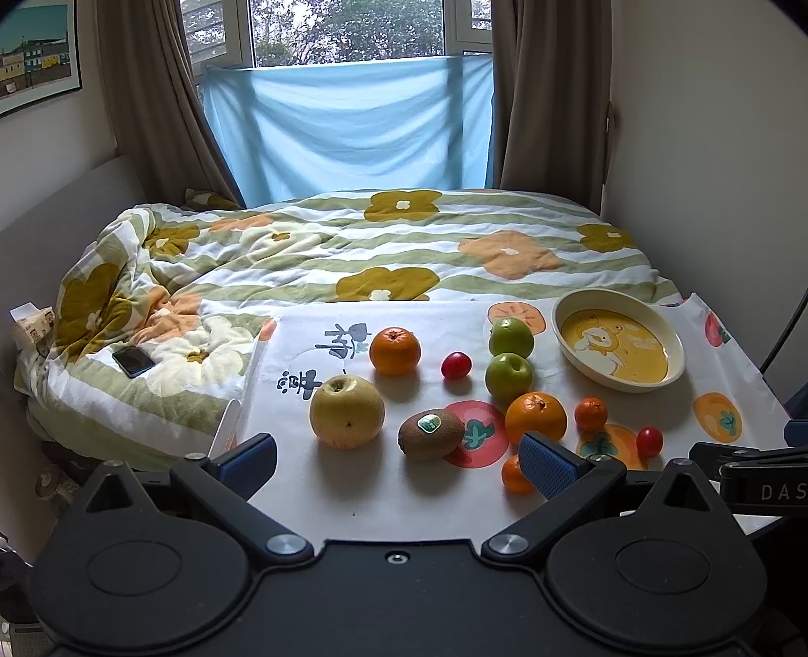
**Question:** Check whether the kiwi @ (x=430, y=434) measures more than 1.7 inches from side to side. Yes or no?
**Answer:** Yes

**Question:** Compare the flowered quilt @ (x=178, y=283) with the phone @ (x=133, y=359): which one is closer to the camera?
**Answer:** phone

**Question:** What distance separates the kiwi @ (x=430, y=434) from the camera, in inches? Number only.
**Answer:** 13.1

